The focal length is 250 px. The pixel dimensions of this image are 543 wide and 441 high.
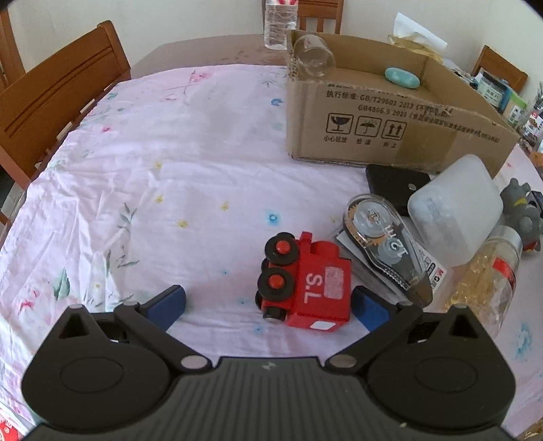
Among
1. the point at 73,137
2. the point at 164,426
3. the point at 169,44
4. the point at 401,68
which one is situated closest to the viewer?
the point at 164,426

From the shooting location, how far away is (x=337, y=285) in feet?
0.406

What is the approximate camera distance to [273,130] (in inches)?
9.61

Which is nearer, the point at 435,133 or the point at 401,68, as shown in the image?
the point at 435,133

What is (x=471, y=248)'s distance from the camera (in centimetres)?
12.9

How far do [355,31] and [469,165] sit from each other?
127.8 centimetres

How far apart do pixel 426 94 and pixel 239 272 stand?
39.3cm

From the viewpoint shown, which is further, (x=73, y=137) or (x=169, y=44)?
(x=169, y=44)

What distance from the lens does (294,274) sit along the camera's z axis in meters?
0.128

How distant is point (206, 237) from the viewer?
172mm

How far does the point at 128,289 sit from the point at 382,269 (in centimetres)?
16.4

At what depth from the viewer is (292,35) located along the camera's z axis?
295 millimetres

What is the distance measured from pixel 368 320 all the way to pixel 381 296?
0.132 feet

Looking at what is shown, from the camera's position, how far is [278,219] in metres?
0.183

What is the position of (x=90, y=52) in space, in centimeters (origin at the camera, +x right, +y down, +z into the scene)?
(-37.5, -36.9, 33.4)

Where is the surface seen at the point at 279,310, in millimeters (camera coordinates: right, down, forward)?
(6, 42, 122)

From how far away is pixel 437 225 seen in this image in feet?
0.458

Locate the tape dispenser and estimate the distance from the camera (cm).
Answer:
[384, 244], 14.7 cm
